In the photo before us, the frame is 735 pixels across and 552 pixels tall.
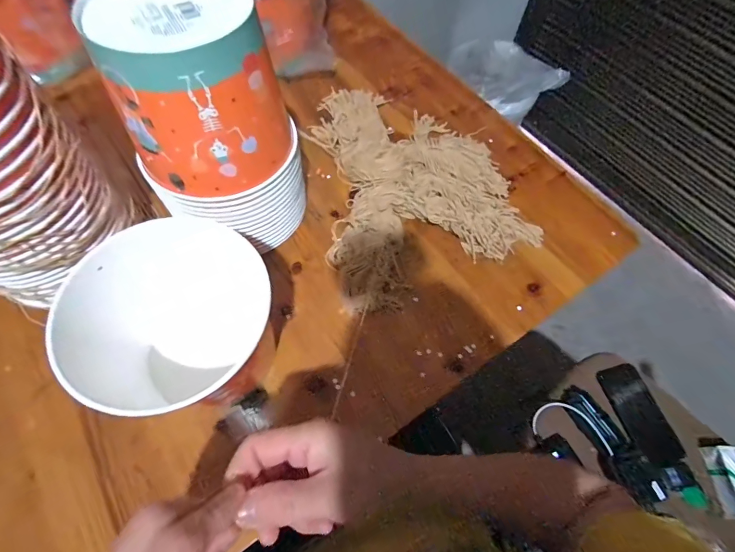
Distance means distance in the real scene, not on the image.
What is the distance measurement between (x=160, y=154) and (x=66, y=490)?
1.063 feet

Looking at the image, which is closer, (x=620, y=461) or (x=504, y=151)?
(x=504, y=151)

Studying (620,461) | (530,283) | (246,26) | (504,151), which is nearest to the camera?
(246,26)

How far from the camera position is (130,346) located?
1.158 ft

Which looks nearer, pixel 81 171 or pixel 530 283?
pixel 81 171

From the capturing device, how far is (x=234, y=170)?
0.346m

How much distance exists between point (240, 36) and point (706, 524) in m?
0.908

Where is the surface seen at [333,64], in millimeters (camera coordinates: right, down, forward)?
(-57, -351, 616)

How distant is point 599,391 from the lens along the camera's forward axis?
26.89 inches

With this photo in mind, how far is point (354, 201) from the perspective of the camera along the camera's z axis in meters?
0.504

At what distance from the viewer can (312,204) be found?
0.506 m

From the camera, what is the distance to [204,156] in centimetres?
32.5

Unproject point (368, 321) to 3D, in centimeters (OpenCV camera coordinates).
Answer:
(0.1, 5.4, 43.2)

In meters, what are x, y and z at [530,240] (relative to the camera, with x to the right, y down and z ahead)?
(0.216, -0.047, 0.487)

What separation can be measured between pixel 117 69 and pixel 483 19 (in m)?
1.221

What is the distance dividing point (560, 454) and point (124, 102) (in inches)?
29.84

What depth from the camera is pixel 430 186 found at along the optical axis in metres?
0.501

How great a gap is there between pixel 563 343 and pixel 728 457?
0.546 m

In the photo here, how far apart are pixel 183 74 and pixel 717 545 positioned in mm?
928

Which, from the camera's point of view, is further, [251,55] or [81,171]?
[81,171]

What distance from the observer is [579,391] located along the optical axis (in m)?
0.684

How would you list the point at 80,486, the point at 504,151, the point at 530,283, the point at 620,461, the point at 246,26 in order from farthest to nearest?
the point at 620,461 > the point at 504,151 > the point at 530,283 > the point at 80,486 > the point at 246,26

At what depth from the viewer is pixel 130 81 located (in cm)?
27.3
